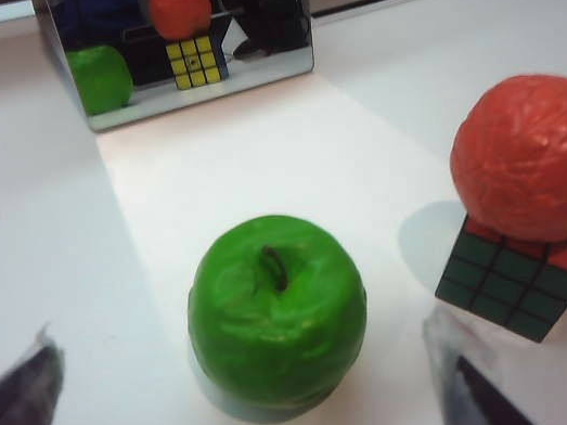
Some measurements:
1. Which sits closer to the frame's left border: the apple or the red fruit @ (540, 170)?
The apple.
2. If this photo were mirrored horizontally, which would appear on the left, the apple or the red fruit @ (540, 170)?
The red fruit.
